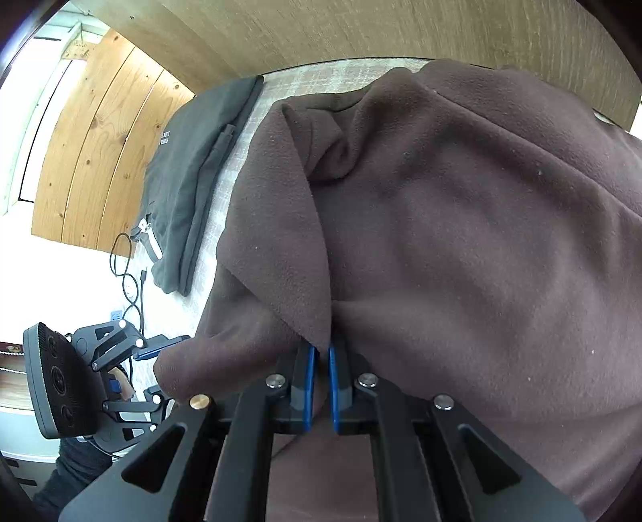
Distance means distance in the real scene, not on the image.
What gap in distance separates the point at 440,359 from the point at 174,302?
26.5 centimetres

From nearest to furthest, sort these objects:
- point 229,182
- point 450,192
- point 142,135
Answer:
point 450,192
point 229,182
point 142,135

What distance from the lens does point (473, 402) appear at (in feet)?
0.262

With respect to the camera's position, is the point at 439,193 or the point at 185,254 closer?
the point at 439,193

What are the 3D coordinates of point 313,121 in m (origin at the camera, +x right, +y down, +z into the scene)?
(-0.003, -0.084, 0.124)

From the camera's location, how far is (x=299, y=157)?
0.122m

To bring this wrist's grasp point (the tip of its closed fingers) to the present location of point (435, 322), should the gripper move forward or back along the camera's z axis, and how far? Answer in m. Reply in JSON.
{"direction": "back", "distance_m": 0.031}

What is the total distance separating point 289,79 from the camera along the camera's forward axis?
177 millimetres

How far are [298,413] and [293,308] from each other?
50 mm

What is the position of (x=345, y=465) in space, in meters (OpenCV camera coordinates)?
(0.015, 0.110, 0.106)

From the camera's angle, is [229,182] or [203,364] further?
[229,182]

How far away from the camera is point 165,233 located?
225 mm

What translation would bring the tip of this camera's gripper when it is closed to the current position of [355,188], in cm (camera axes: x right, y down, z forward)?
(1.9, -8.1, 0.3)

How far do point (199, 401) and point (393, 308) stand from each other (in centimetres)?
8.9

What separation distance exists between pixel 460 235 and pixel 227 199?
182 mm

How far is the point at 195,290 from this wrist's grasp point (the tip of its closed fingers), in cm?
14.9

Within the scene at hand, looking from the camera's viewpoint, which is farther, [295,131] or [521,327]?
[295,131]

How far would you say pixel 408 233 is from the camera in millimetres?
112

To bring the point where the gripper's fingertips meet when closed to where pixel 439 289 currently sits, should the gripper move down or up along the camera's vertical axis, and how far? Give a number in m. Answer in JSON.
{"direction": "up", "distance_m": 0.027}

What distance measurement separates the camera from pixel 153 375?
296mm

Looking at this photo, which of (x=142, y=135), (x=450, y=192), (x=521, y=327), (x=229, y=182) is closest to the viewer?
(x=521, y=327)

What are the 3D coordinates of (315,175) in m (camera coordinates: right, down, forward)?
(-0.002, -0.053, 0.135)

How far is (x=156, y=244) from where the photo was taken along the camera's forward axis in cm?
24.4

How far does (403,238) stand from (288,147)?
73 millimetres

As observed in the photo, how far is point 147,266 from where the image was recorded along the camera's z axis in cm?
33.0

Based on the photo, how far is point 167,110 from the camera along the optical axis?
0.341 m

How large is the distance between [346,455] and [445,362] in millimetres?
75
